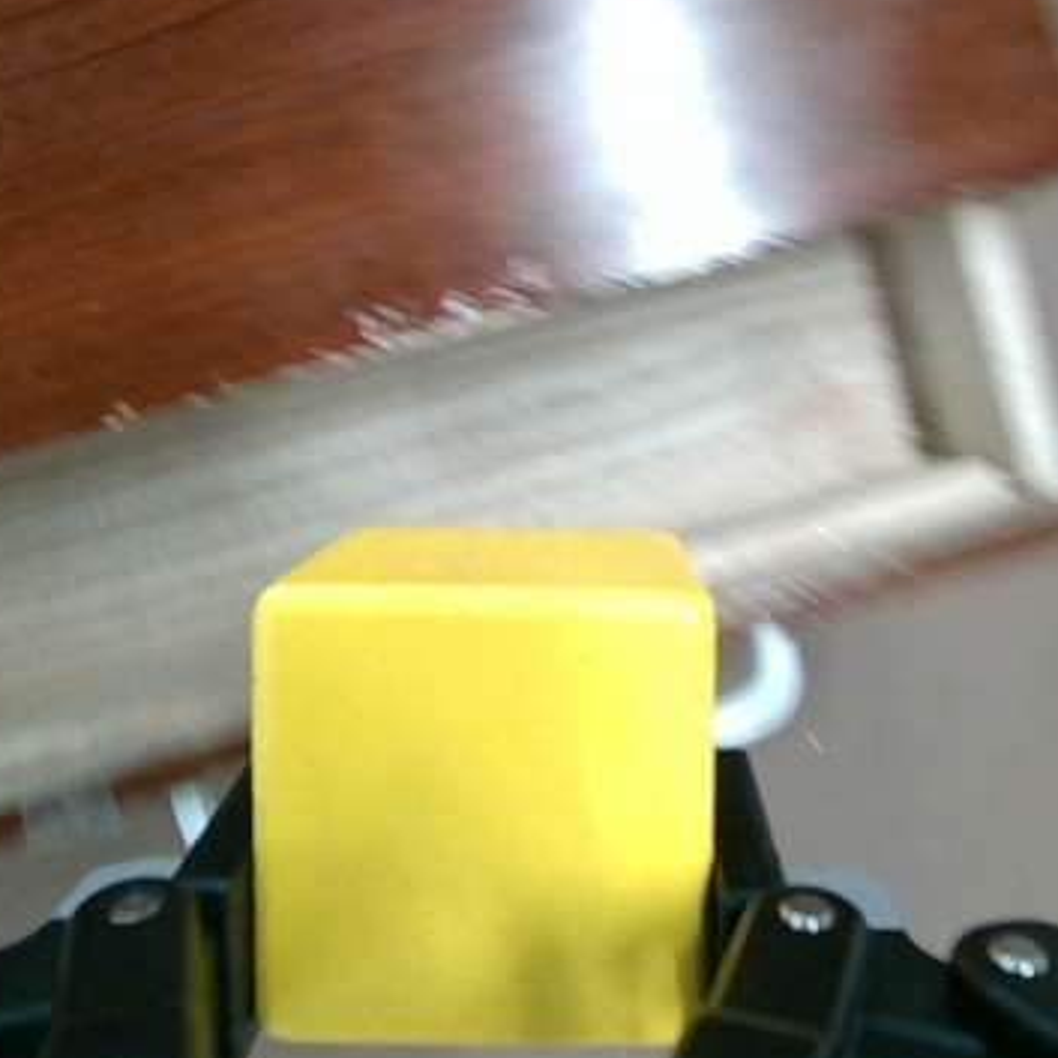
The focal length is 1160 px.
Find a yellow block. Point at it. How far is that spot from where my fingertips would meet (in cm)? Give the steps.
Where the fingertips would meet: pixel (509, 810), depth ≈ 16.4 cm
Yellow block: pixel (481, 699), depth ≈ 12.7 cm
Ahead = object depth - fingertip depth = 12.7 - 16.4 = -3.7 cm
Right of the fingertips ≈ -0.1 cm
Down from the fingertips ≈ -2.5 cm
Distance = √(ahead² + right² + down²) = √((-3.7)² + (-0.1)² + (-2.5)²) = 4.5 cm
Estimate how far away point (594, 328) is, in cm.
34.7
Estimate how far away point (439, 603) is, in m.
0.128
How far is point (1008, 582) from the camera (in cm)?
48.0
